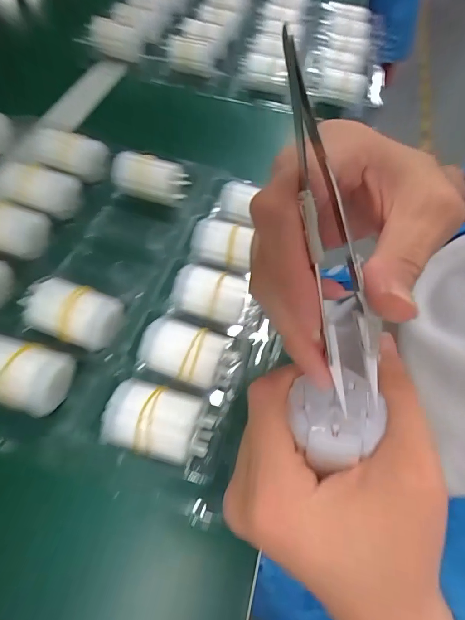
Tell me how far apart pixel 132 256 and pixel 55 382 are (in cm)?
13.3

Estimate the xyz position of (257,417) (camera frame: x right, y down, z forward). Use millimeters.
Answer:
(10, 43, 141)

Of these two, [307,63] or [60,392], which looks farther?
[307,63]

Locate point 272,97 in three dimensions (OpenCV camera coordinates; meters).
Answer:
(0.054, -0.284, 0.470)

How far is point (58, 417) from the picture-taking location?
243mm

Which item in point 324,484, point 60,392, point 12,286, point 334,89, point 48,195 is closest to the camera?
point 324,484

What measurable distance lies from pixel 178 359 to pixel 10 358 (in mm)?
107

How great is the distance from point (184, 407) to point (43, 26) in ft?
6.668

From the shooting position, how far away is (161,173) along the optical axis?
0.335m

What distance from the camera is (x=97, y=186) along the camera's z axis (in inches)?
13.44

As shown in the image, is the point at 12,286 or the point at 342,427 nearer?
the point at 342,427

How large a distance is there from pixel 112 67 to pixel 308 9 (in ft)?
1.068

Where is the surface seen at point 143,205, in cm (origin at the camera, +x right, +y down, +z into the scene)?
(-8.9, -10.4, 35.0)

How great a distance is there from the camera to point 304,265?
0.113 meters

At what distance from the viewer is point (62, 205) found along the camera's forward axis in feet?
1.041

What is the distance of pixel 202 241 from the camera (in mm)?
293

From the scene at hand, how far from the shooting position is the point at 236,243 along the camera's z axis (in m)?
0.293

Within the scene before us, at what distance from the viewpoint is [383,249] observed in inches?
4.75

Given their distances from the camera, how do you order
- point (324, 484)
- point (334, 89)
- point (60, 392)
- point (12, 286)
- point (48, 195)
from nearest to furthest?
point (324, 484)
point (60, 392)
point (12, 286)
point (48, 195)
point (334, 89)

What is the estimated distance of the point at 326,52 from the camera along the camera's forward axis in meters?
0.474

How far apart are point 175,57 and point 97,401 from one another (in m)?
0.441

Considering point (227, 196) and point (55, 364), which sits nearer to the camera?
point (55, 364)

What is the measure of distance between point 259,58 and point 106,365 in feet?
1.394
